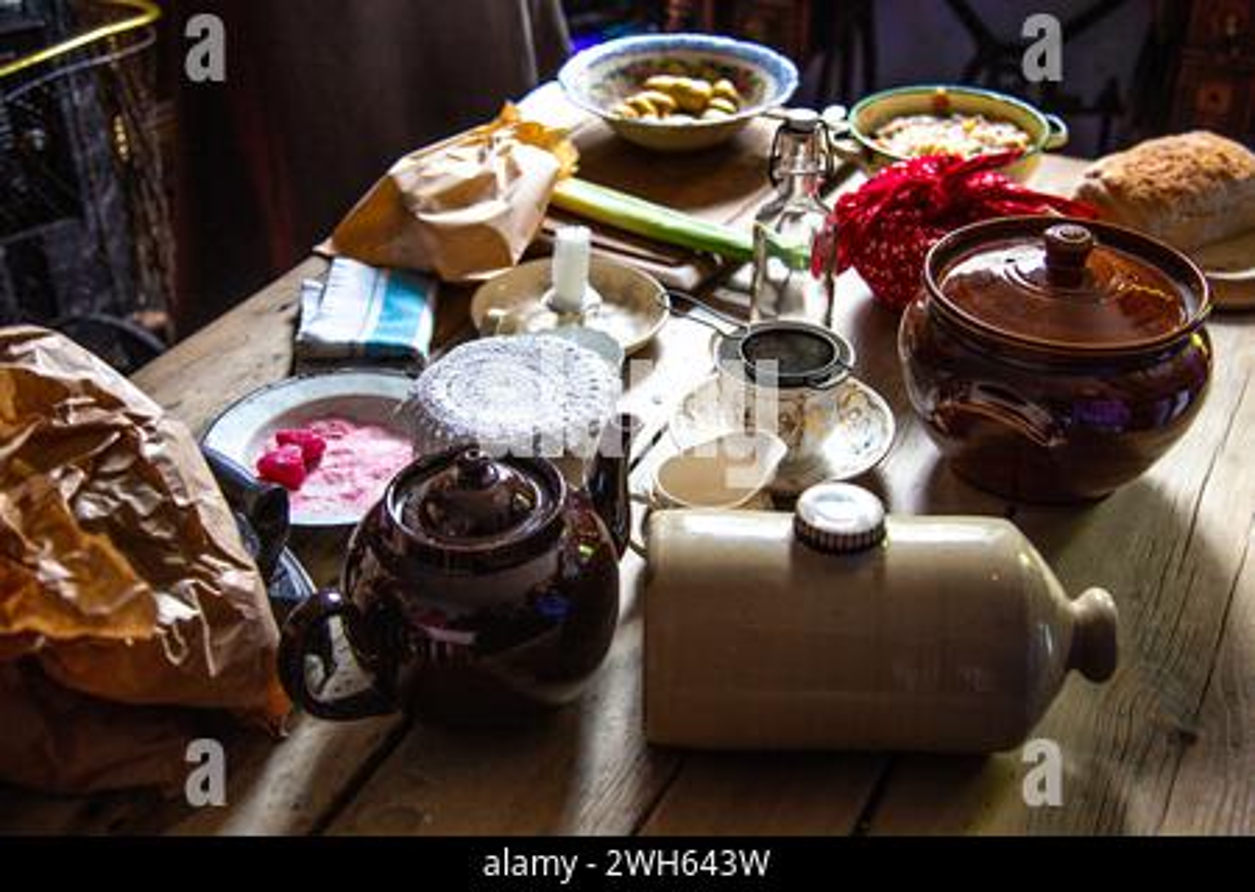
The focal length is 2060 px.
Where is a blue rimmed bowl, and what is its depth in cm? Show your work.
Position in the image: (676, 59)
Edge pixels: (559, 82), (796, 82)
Size in pixels = 796 - 559 = 237 px
True size ≈ 24.1 cm
Depth = focal length * true size / size in pixels = 2060 * 24.1 / 237 = 209.5 cm
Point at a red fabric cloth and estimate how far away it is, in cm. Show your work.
Position in the image: (921, 218)
Edge pixels: (812, 257), (1086, 204)
Size in pixels = sqrt((1086 - 812)^2 + (257 - 204)^2) = 279 px
True size ≈ 22.9 cm
Depth = focal length * true size / size in pixels = 2060 * 22.9 / 279 = 169.1 cm
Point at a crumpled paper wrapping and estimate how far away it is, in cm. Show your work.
Position in the image: (461, 202)
Edge pixels: (333, 252), (573, 149)
Size in pixels = sqrt((573 - 333)^2 + (252 - 149)^2) = 261 px
True size ≈ 22.5 cm
Depth = focal length * true size / size in pixels = 2060 * 22.5 / 261 = 177.6 cm
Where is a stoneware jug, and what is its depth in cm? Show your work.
Position in the image: (857, 628)
Edge pixels: (645, 623), (1114, 639)
Size in pixels = sqrt((1114 - 645)^2 + (639 - 623)^2) = 469 px
True size ≈ 28.4 cm
Depth = focal length * true size / size in pixels = 2060 * 28.4 / 469 = 124.7 cm
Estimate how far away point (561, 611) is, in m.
1.26
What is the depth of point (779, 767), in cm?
128.6
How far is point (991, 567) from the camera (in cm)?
124.9
